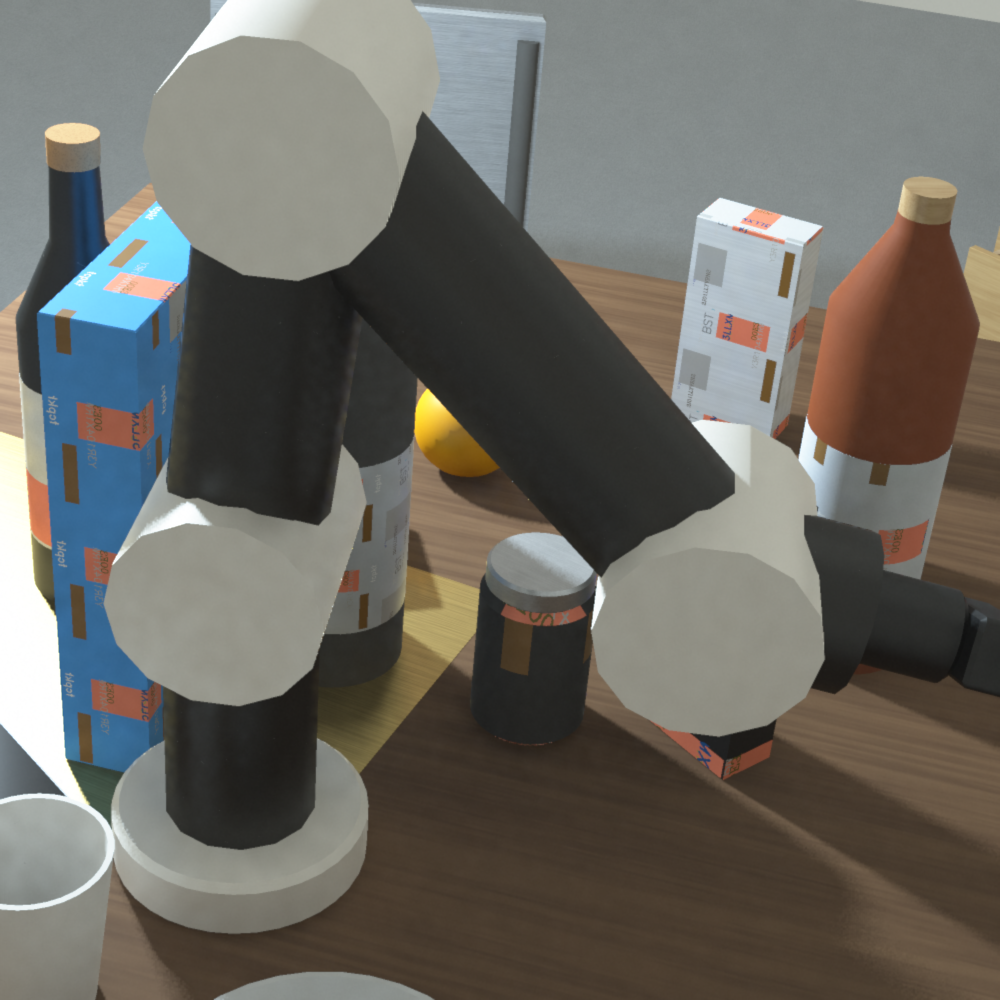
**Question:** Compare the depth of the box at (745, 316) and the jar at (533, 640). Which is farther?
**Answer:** The box

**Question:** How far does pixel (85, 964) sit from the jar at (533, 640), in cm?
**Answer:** ~30.7 cm

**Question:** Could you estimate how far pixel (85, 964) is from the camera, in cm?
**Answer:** ~88.9 cm

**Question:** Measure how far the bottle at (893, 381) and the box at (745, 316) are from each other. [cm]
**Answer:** ~31.2 cm

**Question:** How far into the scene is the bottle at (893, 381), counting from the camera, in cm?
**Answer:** ~107.9 cm

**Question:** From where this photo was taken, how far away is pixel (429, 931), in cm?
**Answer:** ~97.8 cm

